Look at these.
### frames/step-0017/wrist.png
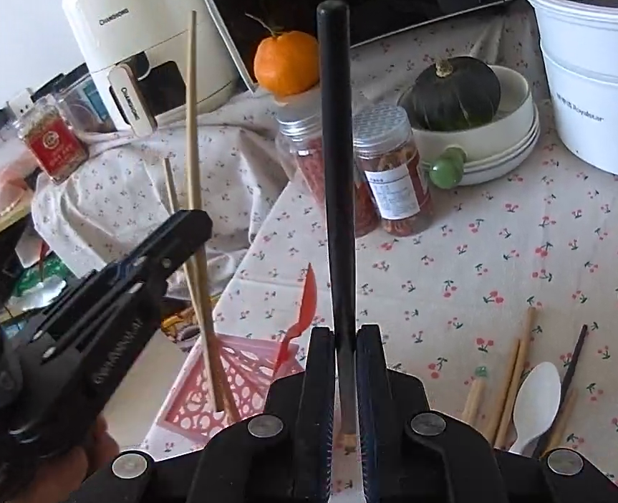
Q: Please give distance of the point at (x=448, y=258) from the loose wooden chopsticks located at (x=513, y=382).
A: ~144 millimetres
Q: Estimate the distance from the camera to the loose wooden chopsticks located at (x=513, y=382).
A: ~275 millimetres
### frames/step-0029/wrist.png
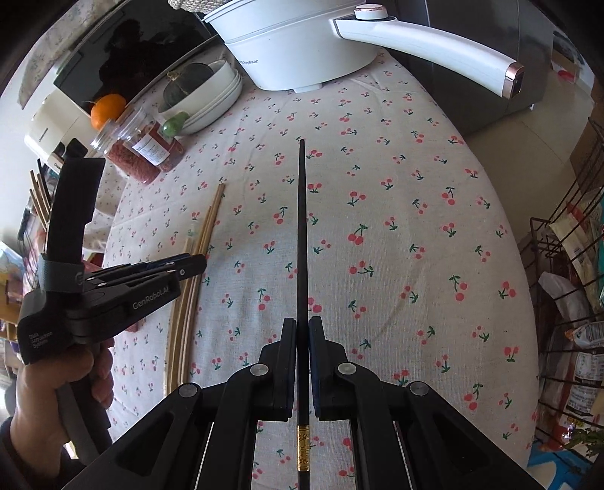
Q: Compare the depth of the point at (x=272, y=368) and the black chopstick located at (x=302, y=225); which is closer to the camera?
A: the point at (x=272, y=368)
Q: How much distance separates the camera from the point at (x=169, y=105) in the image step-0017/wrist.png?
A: ~643 millimetres
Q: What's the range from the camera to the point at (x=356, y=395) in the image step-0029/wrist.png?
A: ~65 millimetres
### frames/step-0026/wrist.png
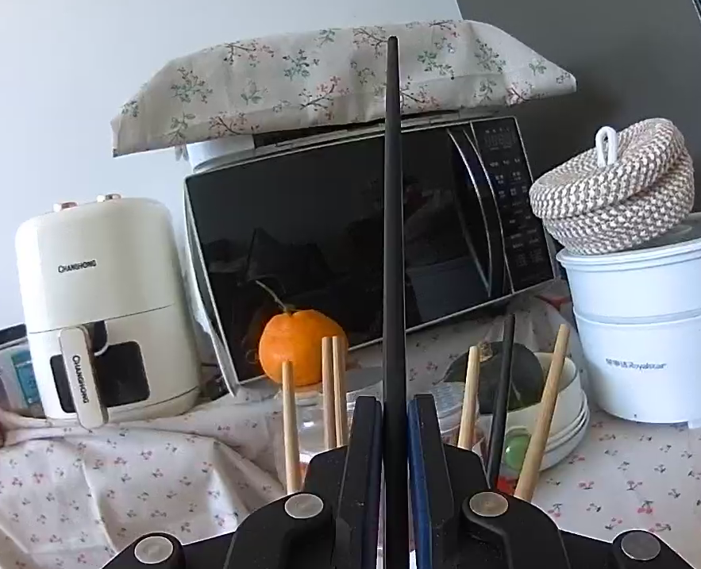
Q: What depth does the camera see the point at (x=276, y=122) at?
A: ~515 millimetres
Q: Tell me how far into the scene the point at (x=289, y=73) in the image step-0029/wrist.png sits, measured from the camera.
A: ~234 millimetres
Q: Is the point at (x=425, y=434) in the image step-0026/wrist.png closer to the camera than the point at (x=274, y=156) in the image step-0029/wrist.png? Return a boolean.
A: true
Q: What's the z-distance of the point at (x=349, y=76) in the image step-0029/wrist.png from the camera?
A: ~250 millimetres
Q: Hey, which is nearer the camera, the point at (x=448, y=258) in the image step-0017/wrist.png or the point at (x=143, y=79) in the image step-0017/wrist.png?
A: the point at (x=448, y=258) in the image step-0017/wrist.png
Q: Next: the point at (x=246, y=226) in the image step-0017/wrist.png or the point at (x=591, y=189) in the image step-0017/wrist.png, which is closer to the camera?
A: the point at (x=591, y=189) in the image step-0017/wrist.png
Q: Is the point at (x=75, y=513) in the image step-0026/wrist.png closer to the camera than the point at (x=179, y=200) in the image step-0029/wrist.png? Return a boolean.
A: false
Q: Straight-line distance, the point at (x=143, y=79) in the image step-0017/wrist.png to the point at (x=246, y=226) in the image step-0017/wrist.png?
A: ~297 millimetres
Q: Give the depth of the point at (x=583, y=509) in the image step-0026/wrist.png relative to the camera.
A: ~325 millimetres
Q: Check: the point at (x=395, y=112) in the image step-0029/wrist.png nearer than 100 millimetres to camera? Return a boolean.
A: false
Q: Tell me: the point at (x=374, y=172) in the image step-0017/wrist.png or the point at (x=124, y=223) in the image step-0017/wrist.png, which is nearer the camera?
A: the point at (x=374, y=172) in the image step-0017/wrist.png
